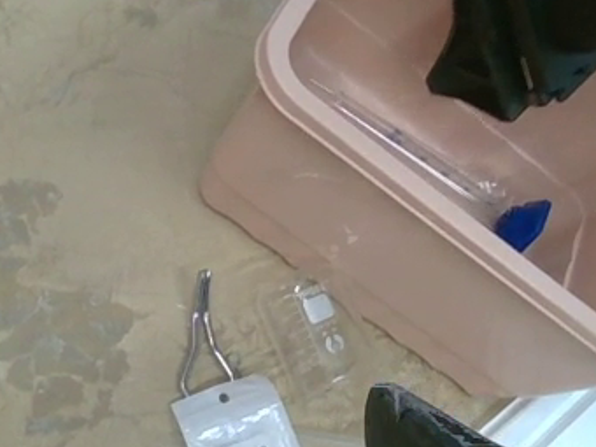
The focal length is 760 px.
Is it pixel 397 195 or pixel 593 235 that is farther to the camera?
pixel 593 235

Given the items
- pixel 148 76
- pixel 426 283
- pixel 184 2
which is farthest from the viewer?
pixel 184 2

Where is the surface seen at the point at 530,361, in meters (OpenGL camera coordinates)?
(0.129, -0.079, -0.443)

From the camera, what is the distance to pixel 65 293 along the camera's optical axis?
1.327 feet

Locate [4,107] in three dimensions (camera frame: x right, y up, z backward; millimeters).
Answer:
(-174, 69, -430)

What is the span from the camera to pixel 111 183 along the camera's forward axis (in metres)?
0.45

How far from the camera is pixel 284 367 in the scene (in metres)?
0.45

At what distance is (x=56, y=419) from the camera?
374mm

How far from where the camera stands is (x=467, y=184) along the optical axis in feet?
1.93

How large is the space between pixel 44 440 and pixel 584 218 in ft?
1.34

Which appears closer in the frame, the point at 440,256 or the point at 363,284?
the point at 440,256

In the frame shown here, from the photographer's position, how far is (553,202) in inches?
23.03

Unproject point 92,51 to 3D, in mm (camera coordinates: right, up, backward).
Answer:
(-133, 110, -478)

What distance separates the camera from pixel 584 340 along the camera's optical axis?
39.0cm

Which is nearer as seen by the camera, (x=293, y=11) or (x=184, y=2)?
(x=293, y=11)

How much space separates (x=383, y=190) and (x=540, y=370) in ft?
0.53

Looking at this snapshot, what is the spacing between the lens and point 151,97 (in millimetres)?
487

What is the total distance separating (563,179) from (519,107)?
15.6cm

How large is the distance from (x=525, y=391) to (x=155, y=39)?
327 millimetres

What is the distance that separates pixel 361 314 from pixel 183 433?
5.92 inches

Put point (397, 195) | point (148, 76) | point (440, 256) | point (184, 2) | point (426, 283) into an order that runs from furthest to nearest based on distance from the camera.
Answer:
point (184, 2), point (148, 76), point (426, 283), point (440, 256), point (397, 195)

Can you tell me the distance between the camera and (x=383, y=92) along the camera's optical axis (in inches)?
22.49

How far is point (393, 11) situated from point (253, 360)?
0.26 metres
